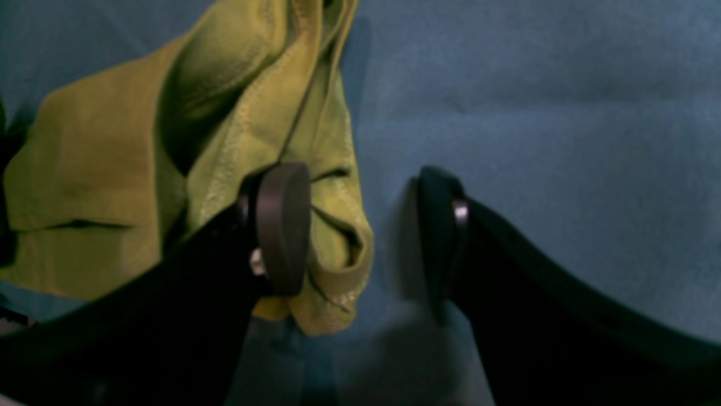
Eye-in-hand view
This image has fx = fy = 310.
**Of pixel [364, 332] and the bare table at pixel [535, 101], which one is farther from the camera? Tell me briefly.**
Pixel [364, 332] is further away.

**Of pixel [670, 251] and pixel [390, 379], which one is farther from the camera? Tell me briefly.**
Pixel [390, 379] is further away.

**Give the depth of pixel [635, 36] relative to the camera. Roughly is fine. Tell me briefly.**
About 9 cm from the camera.

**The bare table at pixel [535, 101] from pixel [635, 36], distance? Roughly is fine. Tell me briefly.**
approx 3 cm

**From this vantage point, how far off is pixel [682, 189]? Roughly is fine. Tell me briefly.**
That's 9 cm.

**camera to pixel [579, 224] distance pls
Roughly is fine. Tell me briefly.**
The depth is 10 cm.

